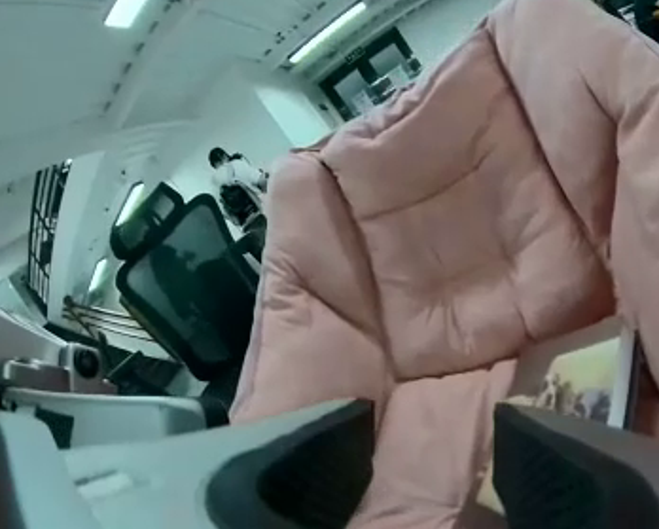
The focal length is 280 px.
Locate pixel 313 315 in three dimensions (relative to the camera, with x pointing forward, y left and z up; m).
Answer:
(0.467, 0.027, -0.081)

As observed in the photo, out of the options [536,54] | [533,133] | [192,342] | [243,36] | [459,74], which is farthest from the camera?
[243,36]

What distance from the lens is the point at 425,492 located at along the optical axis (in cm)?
28.4

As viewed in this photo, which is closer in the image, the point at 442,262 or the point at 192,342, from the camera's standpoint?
the point at 442,262

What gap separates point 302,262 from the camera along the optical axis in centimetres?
50.9

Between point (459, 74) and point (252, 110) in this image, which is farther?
point (252, 110)

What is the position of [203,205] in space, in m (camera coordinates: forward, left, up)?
(1.246, 0.540, 0.242)

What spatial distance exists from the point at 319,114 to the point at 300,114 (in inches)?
20.54

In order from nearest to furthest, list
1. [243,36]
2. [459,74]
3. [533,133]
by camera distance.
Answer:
[533,133]
[459,74]
[243,36]

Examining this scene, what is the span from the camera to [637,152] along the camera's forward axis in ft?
0.46

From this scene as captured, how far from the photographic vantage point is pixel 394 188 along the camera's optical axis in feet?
1.52

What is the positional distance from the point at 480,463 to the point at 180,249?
127.9 cm

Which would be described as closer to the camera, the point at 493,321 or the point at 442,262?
the point at 493,321

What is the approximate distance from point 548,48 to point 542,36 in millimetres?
22

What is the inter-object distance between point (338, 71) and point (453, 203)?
5.23 metres

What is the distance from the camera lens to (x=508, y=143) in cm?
32.8

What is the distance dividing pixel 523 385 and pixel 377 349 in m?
0.24

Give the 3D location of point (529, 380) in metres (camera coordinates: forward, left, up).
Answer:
(0.268, -0.228, -0.144)

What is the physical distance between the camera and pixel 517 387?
0.28 meters

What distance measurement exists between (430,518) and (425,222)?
41.9 cm

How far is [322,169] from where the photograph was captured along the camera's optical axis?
22.00 inches

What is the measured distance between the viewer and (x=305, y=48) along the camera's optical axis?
3497 millimetres

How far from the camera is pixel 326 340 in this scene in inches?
17.20
